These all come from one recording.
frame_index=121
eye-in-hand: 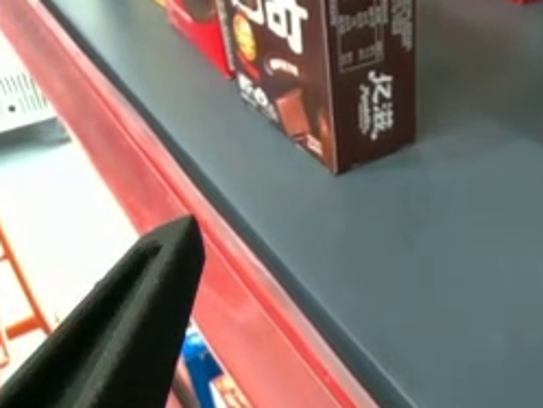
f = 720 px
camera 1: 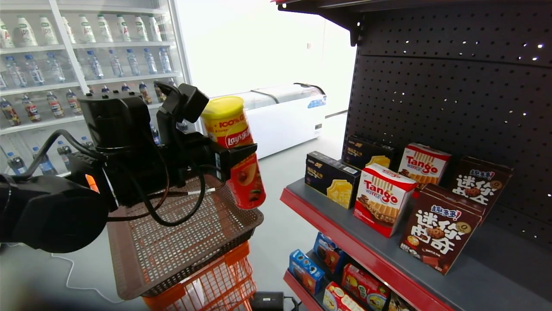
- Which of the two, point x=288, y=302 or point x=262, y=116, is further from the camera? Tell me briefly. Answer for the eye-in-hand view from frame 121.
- Between point x=288, y=302 and point x=262, y=116, the more distant from the lens is point x=262, y=116.
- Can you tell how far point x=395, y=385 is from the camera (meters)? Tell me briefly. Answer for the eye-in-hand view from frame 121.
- Along the camera's viewing axis, point x=395, y=385 is 0.23 m out.
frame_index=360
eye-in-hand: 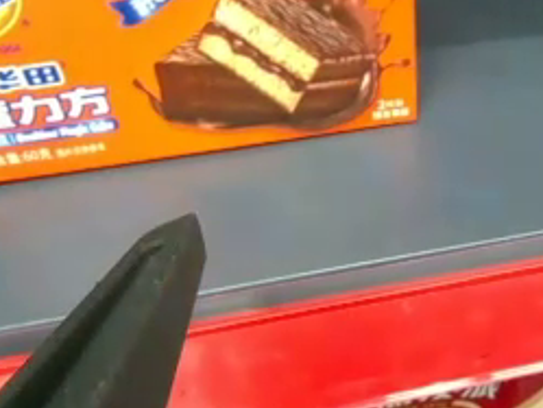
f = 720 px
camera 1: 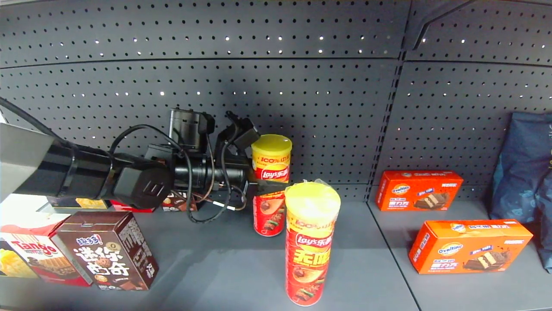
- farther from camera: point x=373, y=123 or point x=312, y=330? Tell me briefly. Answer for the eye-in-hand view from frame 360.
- Depth comparison of point x=373, y=123 and point x=312, y=330: the farther is point x=373, y=123.
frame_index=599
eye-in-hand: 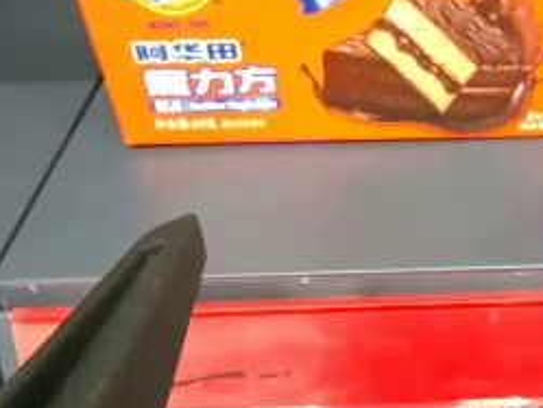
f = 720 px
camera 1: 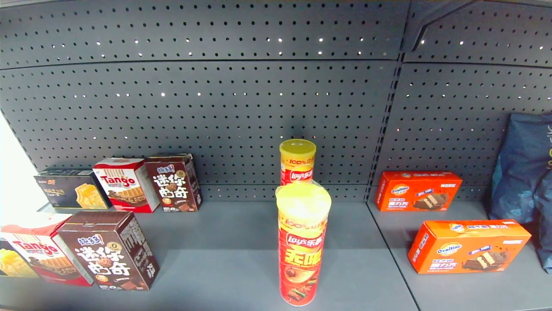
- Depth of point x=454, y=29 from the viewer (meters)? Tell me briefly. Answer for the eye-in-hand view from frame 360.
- Looking through the camera, point x=454, y=29 is about 0.35 m away.
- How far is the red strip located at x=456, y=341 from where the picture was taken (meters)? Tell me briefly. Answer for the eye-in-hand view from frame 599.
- Along the camera's viewing axis, the red strip located at x=456, y=341 is 0.23 m out.
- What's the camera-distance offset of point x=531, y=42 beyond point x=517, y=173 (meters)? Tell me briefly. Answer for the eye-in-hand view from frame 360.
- Compared with point x=517, y=173, point x=531, y=42 is farther from the lens by 0.08 m.
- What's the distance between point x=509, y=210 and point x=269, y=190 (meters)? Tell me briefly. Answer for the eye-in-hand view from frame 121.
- distance from point x=509, y=210 to point x=269, y=190 is roughly 0.11 m
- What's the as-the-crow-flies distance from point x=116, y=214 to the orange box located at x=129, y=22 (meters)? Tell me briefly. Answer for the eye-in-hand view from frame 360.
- As the crow flies, point x=116, y=214 to the orange box located at x=129, y=22 is 0.07 m.
